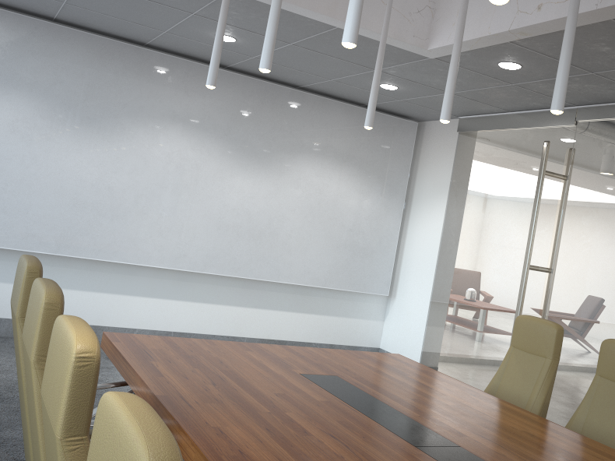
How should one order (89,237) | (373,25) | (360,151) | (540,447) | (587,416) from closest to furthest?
1. (540,447)
2. (587,416)
3. (373,25)
4. (89,237)
5. (360,151)

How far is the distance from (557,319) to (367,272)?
3.00m

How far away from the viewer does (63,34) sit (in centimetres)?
752

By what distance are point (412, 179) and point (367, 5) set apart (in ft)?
14.2

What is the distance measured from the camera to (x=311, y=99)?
29.1 ft

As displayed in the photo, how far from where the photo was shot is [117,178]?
25.9ft

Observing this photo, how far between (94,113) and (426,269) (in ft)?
15.1

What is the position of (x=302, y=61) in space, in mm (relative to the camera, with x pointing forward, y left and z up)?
(7395, 54, 1826)

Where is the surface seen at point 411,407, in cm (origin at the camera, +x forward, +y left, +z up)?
(383, -58, -98)

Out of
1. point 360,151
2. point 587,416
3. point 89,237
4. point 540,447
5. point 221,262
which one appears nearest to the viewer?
point 540,447

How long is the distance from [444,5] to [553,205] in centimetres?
265

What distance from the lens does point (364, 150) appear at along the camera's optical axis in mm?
9296

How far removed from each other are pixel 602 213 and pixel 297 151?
150 inches

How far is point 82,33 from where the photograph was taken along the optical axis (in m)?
7.60

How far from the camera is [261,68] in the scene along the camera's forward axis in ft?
13.1

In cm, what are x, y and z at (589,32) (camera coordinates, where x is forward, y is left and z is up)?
(486, -204, 143)

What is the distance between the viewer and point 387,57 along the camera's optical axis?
6588 millimetres

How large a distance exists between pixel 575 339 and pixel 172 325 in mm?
4661

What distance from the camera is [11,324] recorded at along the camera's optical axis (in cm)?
775

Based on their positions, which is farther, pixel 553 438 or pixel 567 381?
pixel 567 381

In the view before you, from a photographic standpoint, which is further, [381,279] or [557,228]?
[381,279]

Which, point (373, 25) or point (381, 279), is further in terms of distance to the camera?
point (381, 279)

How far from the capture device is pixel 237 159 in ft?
27.9
